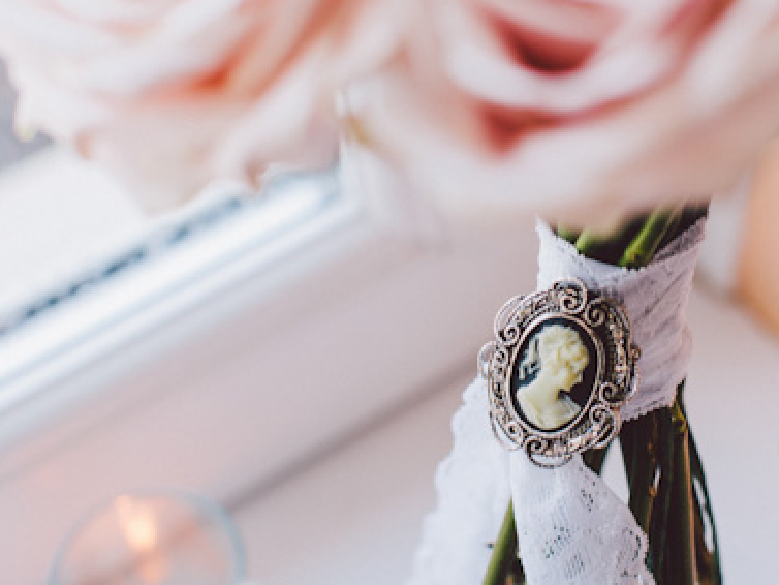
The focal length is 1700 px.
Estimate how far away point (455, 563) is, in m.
0.466
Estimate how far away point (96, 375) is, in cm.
49.5
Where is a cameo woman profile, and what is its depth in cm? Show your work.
Location: (558, 373)
Opposite edges: (540, 464), (577, 282)
Size in pixels = √((577 - 540)² + (464 - 282)²) = 186 px
Physical size ≈ 3.9 cm
Depth = focal length × physical size / size in pixels = 1700 × 3.9 / 186 = 35.6 cm
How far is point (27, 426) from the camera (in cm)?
48.7
